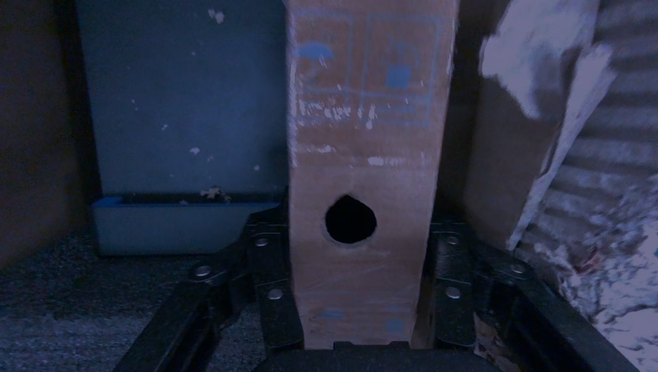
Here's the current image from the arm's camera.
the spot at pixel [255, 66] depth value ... 25 cm
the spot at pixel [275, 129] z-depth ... 27 cm
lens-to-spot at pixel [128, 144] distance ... 26 cm
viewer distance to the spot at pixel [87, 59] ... 24 cm
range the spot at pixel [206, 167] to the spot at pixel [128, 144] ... 6 cm
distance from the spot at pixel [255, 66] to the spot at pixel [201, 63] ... 4 cm
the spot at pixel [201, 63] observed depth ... 25 cm
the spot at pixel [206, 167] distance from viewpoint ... 27 cm
